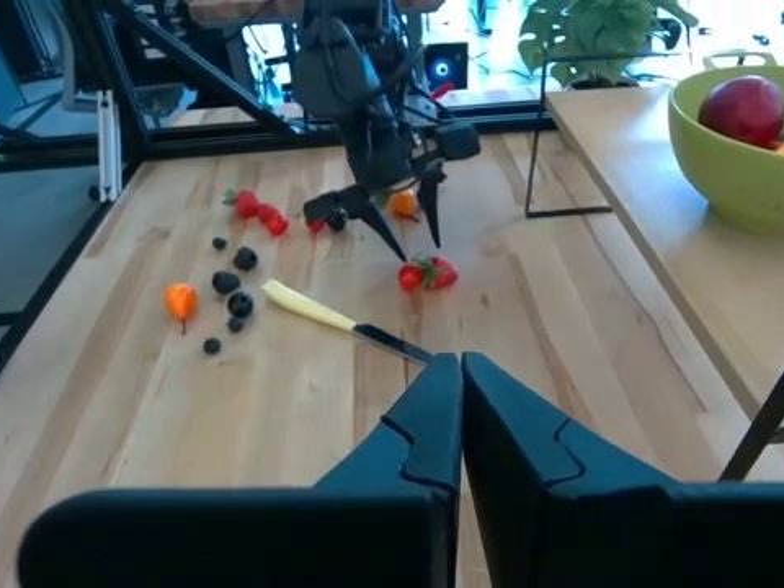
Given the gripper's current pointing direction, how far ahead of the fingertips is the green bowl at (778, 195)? ~18.7 centimeters.
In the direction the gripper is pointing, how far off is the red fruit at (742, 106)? ~23.5 centimeters.
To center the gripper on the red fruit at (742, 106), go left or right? Right.
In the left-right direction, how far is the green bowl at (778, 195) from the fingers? Right by 18.3 centimeters.
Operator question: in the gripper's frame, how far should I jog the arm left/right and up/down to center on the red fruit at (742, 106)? Right by 18.3 centimeters, up by 4.8 centimeters.
